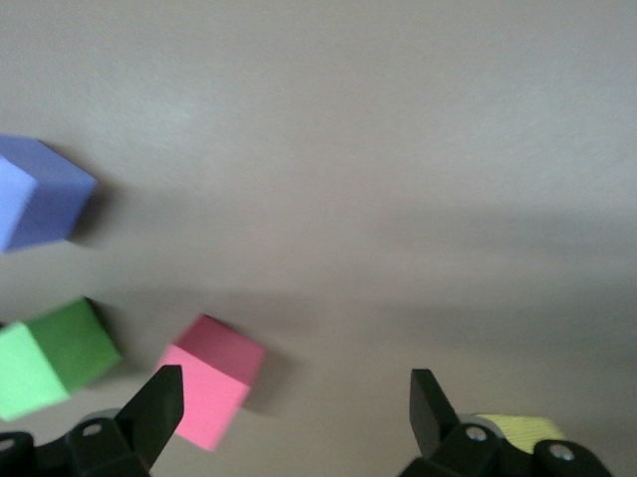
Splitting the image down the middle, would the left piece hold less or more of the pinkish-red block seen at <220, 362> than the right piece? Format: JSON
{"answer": "more"}
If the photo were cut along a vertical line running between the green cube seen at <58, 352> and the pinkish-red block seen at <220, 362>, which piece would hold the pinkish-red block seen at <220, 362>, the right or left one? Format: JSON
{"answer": "right"}
